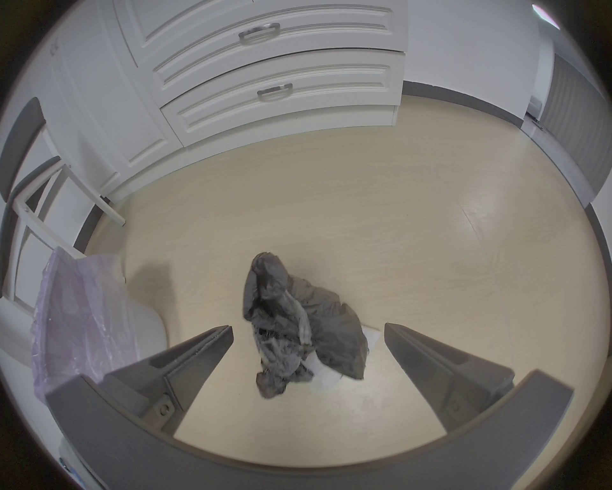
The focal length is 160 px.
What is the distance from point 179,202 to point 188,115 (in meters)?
0.313

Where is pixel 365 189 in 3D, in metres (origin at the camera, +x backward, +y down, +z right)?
(-0.342, -0.123, 0.131)

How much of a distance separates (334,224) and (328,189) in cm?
9.7

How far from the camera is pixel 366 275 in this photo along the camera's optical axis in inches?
9.88

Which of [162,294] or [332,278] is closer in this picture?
[332,278]

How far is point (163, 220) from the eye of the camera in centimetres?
41.3

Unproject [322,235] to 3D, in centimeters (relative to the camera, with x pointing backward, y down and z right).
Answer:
(-30.0, -1.8, 3.1)

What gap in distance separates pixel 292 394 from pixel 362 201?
0.356 meters

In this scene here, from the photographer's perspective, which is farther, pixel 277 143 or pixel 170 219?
pixel 277 143

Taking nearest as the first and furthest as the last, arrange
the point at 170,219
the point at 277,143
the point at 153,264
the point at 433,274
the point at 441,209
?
the point at 433,274 → the point at 441,209 → the point at 153,264 → the point at 170,219 → the point at 277,143

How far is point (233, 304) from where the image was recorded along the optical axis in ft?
0.848

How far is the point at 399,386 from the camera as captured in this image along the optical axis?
0.163 meters

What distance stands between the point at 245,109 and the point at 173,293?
566 millimetres

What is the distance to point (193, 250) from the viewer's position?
332mm

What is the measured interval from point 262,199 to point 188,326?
0.307 m

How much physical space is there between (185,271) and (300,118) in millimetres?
565

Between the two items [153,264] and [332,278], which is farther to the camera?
[153,264]

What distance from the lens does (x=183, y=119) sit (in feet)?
1.340

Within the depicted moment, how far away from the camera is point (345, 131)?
0.488 meters

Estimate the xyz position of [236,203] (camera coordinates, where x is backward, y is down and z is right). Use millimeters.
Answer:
(-381, -102, -170)

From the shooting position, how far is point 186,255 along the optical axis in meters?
0.329

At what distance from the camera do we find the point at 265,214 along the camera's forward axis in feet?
1.139

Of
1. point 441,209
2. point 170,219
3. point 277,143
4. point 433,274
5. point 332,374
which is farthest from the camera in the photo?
point 277,143
